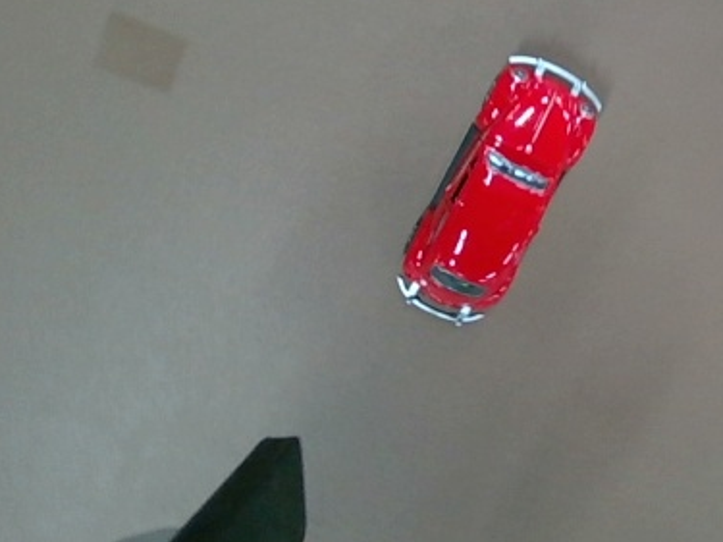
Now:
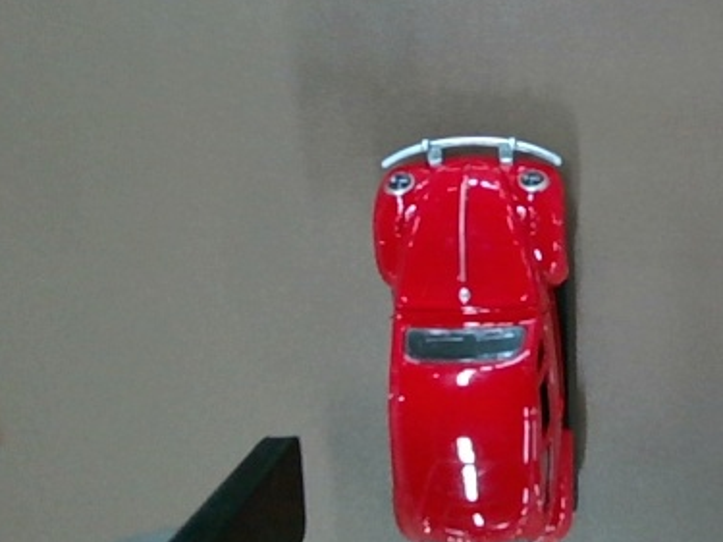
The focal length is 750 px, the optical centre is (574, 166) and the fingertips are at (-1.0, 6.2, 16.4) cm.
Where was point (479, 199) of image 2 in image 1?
[555, 109]
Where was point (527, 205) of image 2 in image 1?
[575, 123]
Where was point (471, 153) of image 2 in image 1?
[558, 79]
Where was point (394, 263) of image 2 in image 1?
[494, 114]
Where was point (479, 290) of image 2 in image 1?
[536, 152]
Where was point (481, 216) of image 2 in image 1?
[553, 118]
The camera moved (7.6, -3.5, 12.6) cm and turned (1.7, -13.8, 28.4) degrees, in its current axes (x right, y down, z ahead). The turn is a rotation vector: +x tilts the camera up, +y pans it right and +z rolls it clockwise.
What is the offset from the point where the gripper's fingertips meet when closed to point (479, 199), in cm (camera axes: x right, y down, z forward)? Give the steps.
Same point in image 1: (555, 109)
Lens distortion: small
Without the rotation = (555, 109) rotated by (-1.7, 13.8, -28.4) degrees = (710, 101)
Disparity in x = 710 - 479 = 231 px
Pixels from centre = 710 - 574 = 136 px
Depth = (focal length × move right - pixels from centre × move ahead) / disparity = (750 × 7.6 - 136 × 12.6) / 231 = (5700 - 1713.6) / 231 = 3986.4 / 231 = 17.3 cm
Right of the camera = (x - centre x) × depth / focal length = (479 - 574) × 17.3 / 750 = -2.2 cm
Down from the camera = (y - centre y) × depth / focal length = (199 - 166) × 17.3 / 750 = 0.8 cm
From the fingertips = (right, down, depth) - fingertips = (-2.2, 0.8, 17.3) - (-1.0, 6.2, 16.4) = (-1.2, -5.4, 0.9) cm
Between the fingers? no
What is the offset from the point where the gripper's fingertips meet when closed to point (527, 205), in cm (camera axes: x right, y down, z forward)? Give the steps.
Same point in image 1: (575, 123)
Lens distortion: small
Without the rotation = (575, 123) rotated by (-1.7, 13.8, -28.4) degrees = (736, 104)
Disparity in x = 736 - 527 = 209 px
Pixels from centre = 736 - 574 = 162 px
Depth = (focal length × move right - pixels from centre × move ahead) / disparity = (750 × 7.6 - 162 × 12.6) / 209 = (5700 - 2041.2) / 209 = 3658.8 / 209 = 17.5 cm
Right of the camera = (x - centre x) × depth / focal length = (527 - 574) × 17.5 / 750 = -1.1 cm
Down from the camera = (y - centre y) × depth / focal length = (205 - 166) × 17.5 / 750 = 0.9 cm
From the fingertips = (right, down, depth) - fingertips = (-1.1, 0.9, 17.5) - (-1.0, 6.2, 16.4) = (-0.1, -5.3, 1.1) cm
Between the fingers? no
